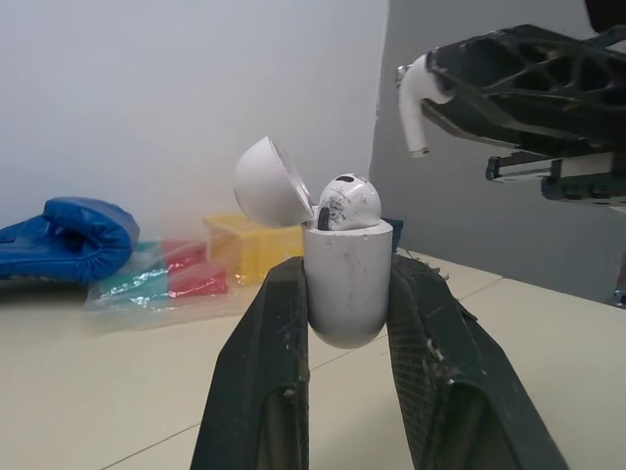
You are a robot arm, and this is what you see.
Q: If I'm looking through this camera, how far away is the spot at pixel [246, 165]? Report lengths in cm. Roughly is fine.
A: 8 cm
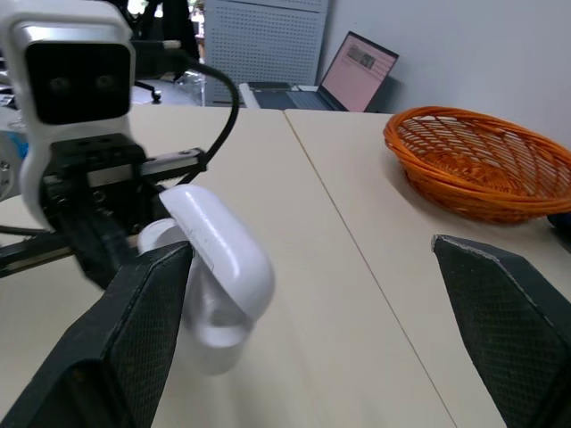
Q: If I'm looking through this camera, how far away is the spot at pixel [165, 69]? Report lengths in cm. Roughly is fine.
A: 18 cm
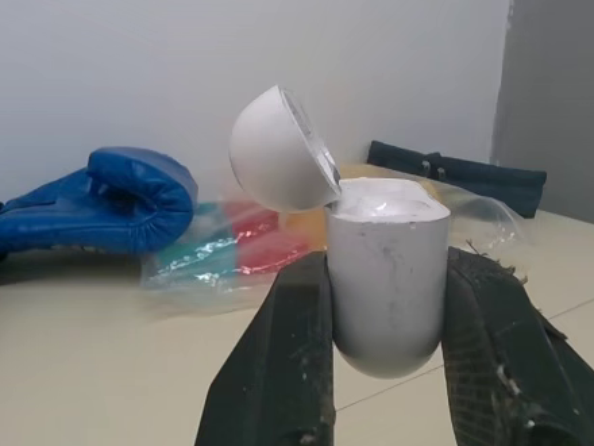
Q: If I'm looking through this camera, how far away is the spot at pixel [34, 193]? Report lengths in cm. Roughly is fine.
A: 57 cm
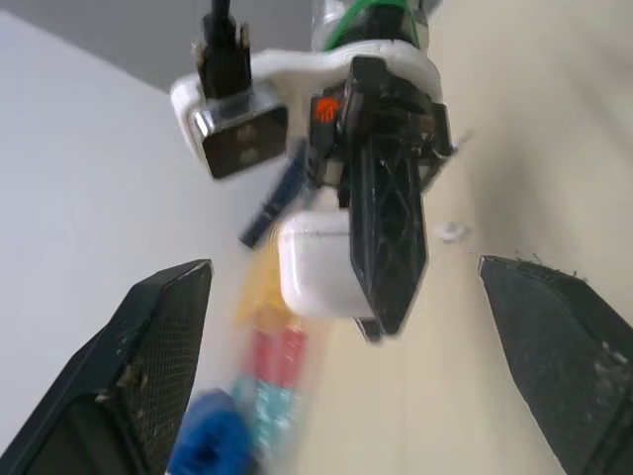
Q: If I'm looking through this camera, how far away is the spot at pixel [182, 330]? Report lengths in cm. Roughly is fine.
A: 8 cm
